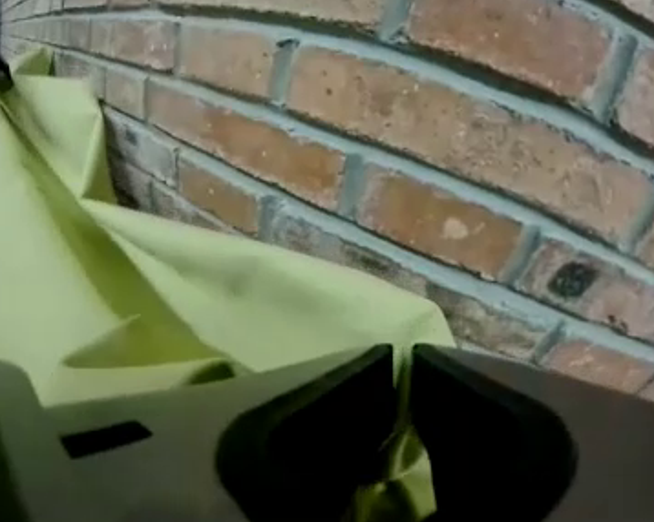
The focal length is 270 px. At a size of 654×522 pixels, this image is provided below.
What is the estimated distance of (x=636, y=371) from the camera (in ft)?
0.442

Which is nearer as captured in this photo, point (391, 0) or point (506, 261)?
point (391, 0)

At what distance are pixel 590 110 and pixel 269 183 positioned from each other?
0.214 metres

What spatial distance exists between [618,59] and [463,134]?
0.090 metres

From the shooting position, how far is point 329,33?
0.127 metres

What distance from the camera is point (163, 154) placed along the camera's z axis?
0.883 ft

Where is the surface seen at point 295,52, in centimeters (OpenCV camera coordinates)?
(-2.7, -12.6, 14.4)

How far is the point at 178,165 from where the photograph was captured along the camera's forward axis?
263mm

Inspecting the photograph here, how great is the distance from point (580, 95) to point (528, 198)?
0.061 meters

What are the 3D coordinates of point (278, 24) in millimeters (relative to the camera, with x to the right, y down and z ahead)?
(-40, -144, 139)

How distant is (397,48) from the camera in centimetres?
11.4

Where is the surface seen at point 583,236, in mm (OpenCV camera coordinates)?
(142, -8, 113)

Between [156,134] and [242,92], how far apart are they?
5.61 inches

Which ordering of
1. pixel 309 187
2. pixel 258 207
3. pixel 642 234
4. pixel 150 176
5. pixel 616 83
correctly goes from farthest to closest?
pixel 150 176
pixel 258 207
pixel 309 187
pixel 642 234
pixel 616 83

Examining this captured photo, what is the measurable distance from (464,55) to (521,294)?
151 mm

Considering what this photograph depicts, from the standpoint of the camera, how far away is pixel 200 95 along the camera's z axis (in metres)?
0.203

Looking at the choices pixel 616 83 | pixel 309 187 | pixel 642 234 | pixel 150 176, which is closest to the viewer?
pixel 616 83

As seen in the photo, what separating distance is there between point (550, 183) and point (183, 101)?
28.7 cm

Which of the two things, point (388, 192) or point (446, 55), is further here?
point (388, 192)

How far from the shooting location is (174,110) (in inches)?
8.97

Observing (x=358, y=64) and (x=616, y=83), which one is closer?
(x=616, y=83)

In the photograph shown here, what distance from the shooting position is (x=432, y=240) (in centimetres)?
16.5

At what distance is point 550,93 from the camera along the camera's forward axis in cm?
8.7
